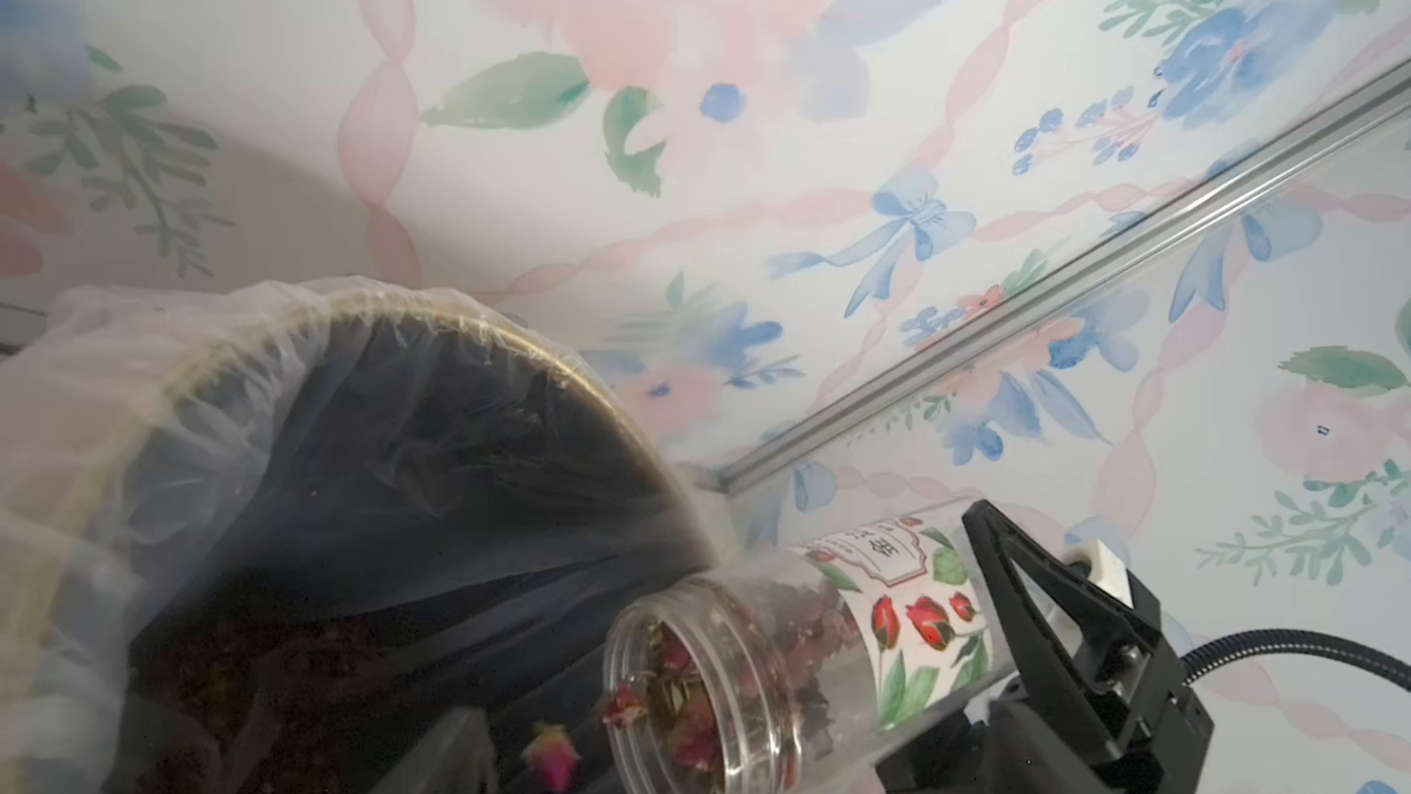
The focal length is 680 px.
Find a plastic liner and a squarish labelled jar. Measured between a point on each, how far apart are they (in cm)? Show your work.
Plastic liner: pixel (339, 448), depth ≈ 25.6 cm
Squarish labelled jar: pixel (839, 643), depth ≈ 19.2 cm
Difference in the image plane ≈ 18.4 cm
Depth difference = 25.6 - 19.2 = 6.4 cm
Straight-line distance = √(difference in the image plane² + depth difference²) = √(18.4² + 6.4²) = 19.5 cm
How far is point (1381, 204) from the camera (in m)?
0.637
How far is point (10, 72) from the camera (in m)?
0.284
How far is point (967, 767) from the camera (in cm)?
24.1
